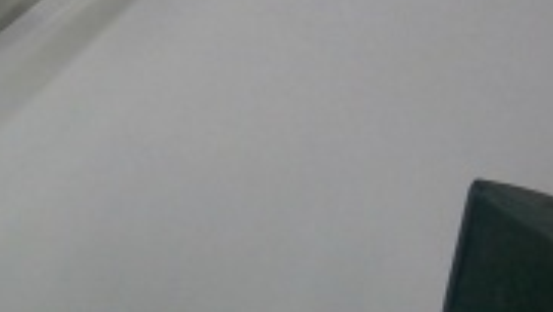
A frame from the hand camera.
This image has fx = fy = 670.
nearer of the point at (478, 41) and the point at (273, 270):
the point at (273, 270)
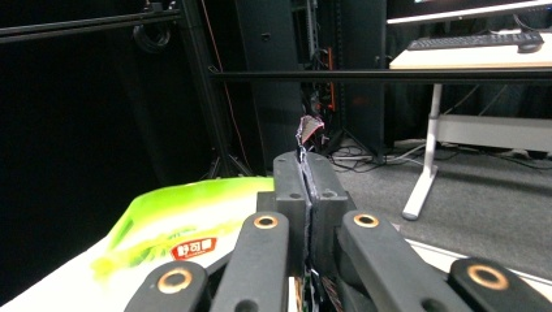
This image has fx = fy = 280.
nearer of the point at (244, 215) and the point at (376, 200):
the point at (244, 215)
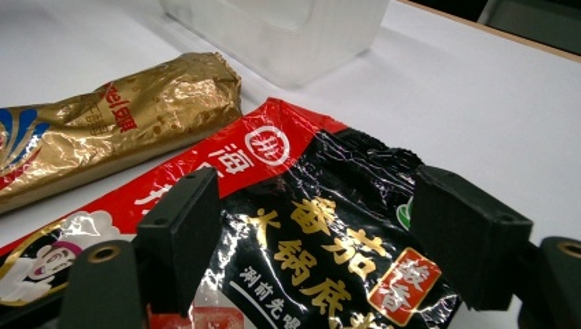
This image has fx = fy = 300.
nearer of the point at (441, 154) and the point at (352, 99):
the point at (441, 154)
